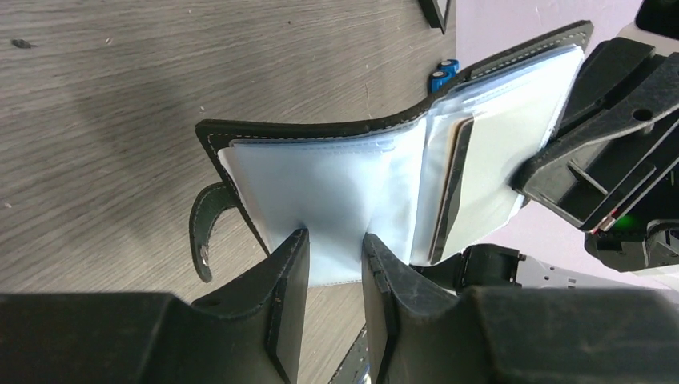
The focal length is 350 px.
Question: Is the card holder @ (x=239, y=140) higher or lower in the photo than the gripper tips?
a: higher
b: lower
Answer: a: higher

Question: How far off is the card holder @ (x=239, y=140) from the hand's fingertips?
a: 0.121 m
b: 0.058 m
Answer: b: 0.058 m

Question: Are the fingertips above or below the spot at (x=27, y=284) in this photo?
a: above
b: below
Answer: a: above

